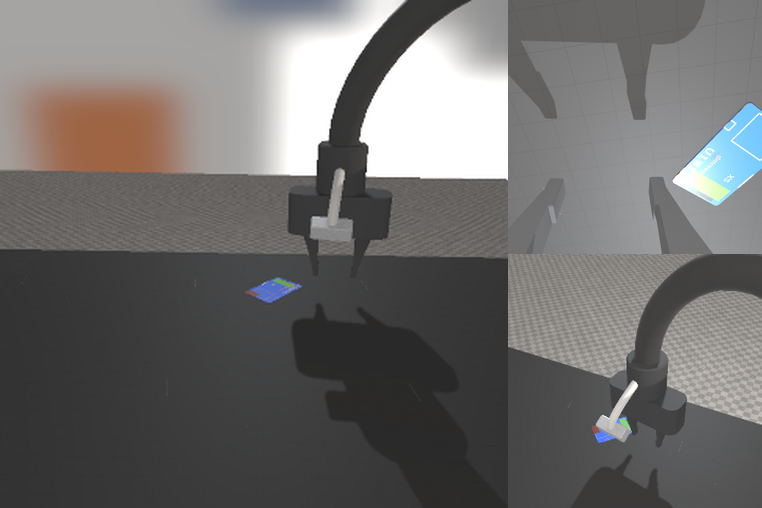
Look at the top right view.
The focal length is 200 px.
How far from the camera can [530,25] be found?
0.386ft

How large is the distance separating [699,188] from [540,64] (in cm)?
15.6

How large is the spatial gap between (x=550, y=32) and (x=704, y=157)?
13.8 cm

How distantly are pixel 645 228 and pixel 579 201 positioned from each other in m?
0.07

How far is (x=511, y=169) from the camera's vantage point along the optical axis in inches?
6.43

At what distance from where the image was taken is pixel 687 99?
142 millimetres

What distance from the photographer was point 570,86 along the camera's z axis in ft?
0.44

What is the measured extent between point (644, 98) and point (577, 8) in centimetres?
6.6

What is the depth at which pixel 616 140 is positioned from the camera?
6.08 inches

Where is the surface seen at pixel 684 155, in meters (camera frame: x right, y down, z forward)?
(0.039, 0.023, 0.163)

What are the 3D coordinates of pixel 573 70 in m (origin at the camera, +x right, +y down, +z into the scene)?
(-0.039, -0.036, 0.130)

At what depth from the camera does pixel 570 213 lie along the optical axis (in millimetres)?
188

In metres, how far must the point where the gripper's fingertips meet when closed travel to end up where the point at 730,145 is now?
0.10

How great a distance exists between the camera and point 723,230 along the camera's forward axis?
0.675 feet

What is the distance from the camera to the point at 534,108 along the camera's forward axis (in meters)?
0.14

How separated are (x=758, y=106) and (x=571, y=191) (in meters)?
0.16

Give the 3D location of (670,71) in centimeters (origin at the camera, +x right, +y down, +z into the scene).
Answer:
(2.3, -3.6, 13.3)

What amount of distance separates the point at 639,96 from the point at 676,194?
0.10m

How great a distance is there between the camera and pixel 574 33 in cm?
12.1
